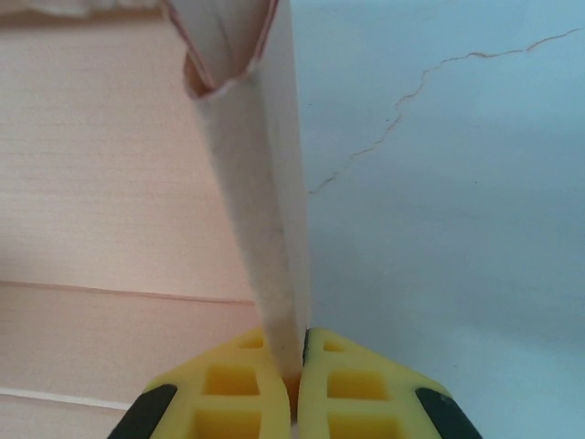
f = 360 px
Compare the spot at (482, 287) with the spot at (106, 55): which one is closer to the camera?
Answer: In the comparison between the spot at (482, 287) and the spot at (106, 55), the closer to the camera is the spot at (106, 55).
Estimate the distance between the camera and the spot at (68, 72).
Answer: From the viewpoint of this photo, the spot at (68, 72) is 9.2 centimeters away.
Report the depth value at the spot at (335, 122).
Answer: The estimated depth of the spot at (335, 122) from the camera is 18.8 centimeters.
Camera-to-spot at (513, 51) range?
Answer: The spot at (513, 51) has a depth from the camera of 17.6 centimeters.
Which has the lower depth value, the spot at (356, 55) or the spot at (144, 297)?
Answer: Comparing how far the spot at (356, 55) and the spot at (144, 297) are from the camera, the nearer is the spot at (144, 297).
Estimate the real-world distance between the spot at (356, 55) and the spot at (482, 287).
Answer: As the crow flies, the spot at (356, 55) to the spot at (482, 287) is 13.3 centimeters.
